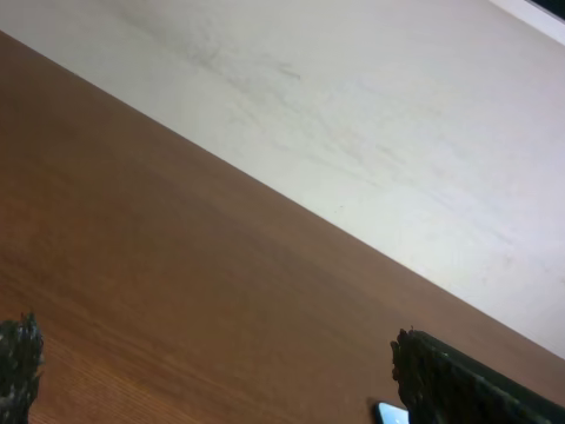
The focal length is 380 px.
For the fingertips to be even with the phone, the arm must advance 0.165 m.
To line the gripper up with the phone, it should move 0.145 m to the right and 0.244 m down.
